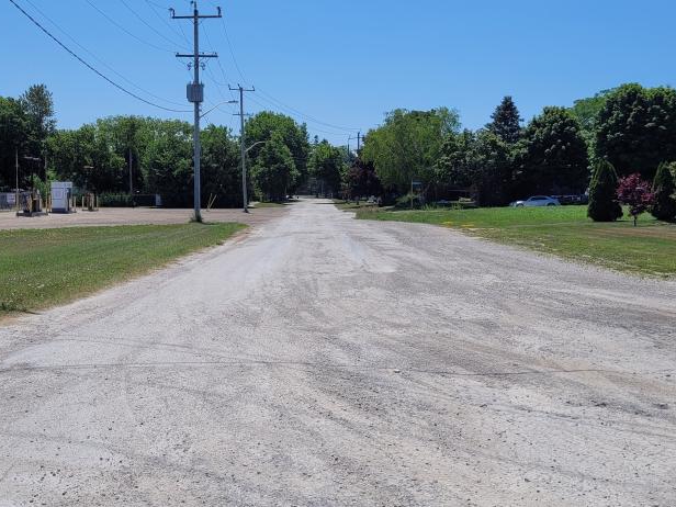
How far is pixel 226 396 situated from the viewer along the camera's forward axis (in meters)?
5.75

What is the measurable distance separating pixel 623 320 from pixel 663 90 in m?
60.4

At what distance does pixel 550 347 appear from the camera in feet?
25.7

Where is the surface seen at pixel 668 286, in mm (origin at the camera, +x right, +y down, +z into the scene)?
(6233, 632, 13026)

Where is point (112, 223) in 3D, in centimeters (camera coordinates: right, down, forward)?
(-1512, -202, 4457)

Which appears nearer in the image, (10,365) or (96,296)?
(10,365)

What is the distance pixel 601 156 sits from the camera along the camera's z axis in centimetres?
6378

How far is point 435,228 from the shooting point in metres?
35.9

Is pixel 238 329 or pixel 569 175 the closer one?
pixel 238 329

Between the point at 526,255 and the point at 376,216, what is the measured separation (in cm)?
3355

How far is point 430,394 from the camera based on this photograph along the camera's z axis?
593cm

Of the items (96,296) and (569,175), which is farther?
(569,175)

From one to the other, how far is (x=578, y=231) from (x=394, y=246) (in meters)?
12.0

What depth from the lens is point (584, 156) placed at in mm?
72834

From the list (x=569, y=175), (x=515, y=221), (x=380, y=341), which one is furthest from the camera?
(x=569, y=175)

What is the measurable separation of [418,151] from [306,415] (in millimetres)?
69511

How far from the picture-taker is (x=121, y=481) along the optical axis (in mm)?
4069

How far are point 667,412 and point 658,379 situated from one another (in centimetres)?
105

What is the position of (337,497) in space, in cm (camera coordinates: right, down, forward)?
(0, 141, 391)

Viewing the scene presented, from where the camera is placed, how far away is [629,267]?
1637 cm

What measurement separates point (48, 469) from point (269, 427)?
5.12 feet

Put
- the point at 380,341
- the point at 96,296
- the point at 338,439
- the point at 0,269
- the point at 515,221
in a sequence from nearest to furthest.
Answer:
the point at 338,439, the point at 380,341, the point at 96,296, the point at 0,269, the point at 515,221

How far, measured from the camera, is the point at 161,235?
30.5 m
